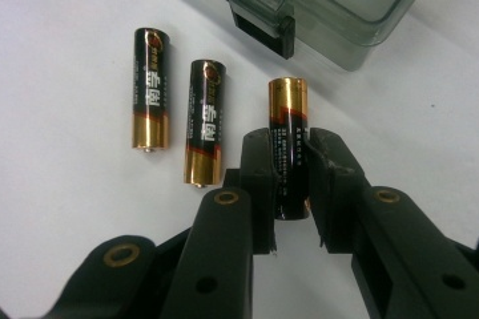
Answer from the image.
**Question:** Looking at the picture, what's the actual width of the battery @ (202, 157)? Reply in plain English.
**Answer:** It's about 13mm across.

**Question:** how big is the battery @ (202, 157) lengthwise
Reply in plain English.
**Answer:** 49mm.

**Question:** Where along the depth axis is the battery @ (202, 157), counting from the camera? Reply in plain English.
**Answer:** Close to 112mm.

